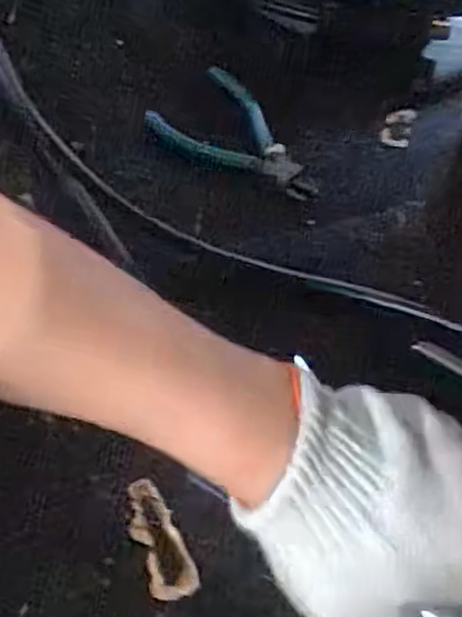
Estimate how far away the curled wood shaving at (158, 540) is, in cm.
34.4
